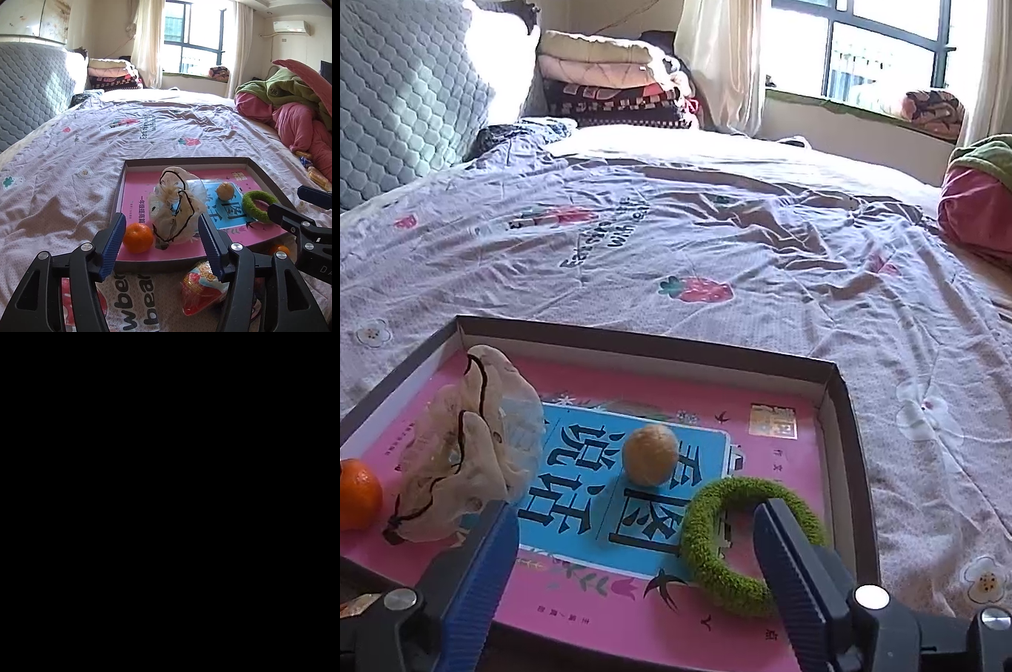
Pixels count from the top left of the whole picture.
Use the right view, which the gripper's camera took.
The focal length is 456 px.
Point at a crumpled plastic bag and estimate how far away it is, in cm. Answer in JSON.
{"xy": [470, 457], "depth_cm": 20.3}
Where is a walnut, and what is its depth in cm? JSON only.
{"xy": [652, 455], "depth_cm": 23.5}
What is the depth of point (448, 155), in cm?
105.5
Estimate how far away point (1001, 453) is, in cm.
27.5
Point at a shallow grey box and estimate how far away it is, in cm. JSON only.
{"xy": [856, 465], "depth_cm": 23.0}
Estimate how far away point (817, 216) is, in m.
0.658
